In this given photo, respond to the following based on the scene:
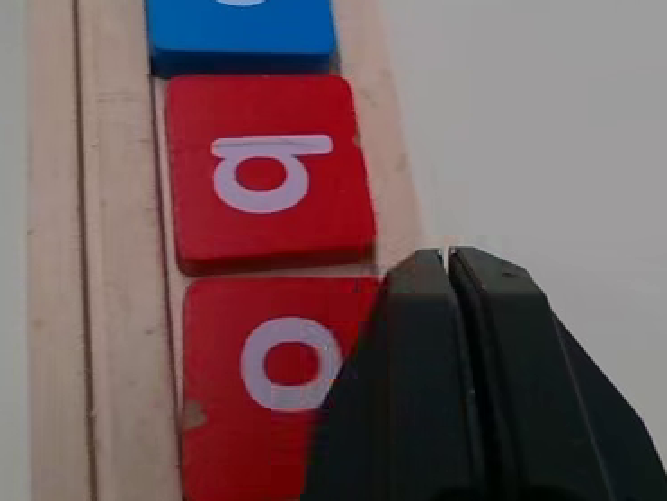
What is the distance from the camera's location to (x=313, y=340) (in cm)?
10.7

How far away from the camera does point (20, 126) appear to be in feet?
0.398

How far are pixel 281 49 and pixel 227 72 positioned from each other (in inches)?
0.41

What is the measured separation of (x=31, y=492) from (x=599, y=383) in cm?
8.1

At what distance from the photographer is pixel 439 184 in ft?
0.449

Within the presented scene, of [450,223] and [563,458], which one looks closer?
[563,458]

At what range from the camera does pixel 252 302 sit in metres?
0.109

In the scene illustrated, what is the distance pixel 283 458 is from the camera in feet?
0.323

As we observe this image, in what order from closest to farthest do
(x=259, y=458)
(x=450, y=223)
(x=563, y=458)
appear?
1. (x=563, y=458)
2. (x=259, y=458)
3. (x=450, y=223)

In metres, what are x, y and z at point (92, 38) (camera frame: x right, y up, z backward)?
(-0.042, 0.037, -0.124)

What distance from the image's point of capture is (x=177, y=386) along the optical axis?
0.350ft

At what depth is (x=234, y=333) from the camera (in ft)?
0.346

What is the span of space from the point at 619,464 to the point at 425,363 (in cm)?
2.0

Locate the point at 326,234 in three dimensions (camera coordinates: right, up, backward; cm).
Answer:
(-0.1, 0.3, -11.8)

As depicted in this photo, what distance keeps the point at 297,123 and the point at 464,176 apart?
3.7 centimetres

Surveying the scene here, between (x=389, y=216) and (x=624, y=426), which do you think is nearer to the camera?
(x=624, y=426)

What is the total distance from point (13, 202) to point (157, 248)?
25 mm

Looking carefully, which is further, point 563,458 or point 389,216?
point 389,216

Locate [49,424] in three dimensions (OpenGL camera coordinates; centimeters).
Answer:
(-4.1, -2.5, -10.6)

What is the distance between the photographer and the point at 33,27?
0.407 ft

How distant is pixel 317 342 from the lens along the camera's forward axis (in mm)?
107

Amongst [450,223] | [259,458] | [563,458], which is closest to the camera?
[563,458]
